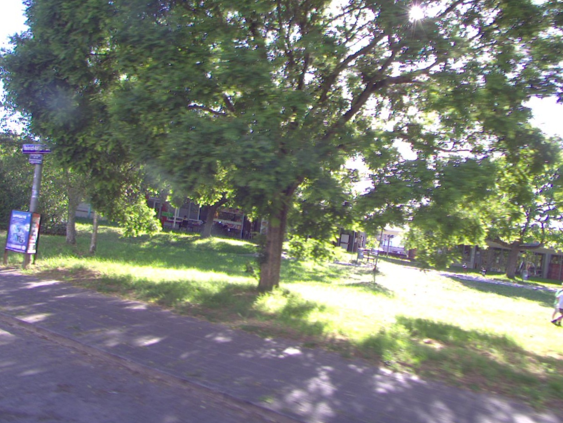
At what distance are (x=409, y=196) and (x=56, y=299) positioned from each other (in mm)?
5719

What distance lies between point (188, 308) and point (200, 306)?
291 millimetres

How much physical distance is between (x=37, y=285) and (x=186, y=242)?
58.8 feet

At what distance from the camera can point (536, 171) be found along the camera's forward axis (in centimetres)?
1079

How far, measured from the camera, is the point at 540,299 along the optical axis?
77.4 ft

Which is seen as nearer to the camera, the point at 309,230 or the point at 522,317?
the point at 309,230

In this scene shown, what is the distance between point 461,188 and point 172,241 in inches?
845

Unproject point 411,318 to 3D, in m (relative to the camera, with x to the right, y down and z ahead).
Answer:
(2.71, 2.17, 9.56)

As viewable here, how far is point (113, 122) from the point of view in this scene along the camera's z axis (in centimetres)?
628

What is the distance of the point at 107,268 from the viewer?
1093 cm

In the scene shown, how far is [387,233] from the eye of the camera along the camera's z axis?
21.6 feet

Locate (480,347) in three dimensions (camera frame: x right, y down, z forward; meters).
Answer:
(3.24, 2.13, 7.45)

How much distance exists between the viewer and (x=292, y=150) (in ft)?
18.9

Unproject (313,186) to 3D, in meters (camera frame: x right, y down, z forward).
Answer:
(0.42, -0.32, 6.07)

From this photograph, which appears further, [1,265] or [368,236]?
[1,265]

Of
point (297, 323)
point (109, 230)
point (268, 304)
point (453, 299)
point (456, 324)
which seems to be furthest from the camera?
point (109, 230)

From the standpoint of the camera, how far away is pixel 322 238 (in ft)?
32.8

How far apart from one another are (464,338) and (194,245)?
19.2 metres

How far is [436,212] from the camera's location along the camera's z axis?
19.0 feet

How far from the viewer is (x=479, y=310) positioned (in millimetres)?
15430

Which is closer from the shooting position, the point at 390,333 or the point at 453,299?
the point at 390,333

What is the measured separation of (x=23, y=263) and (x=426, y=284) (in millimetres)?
18655

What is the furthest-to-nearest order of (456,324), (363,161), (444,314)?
(444,314) > (456,324) > (363,161)
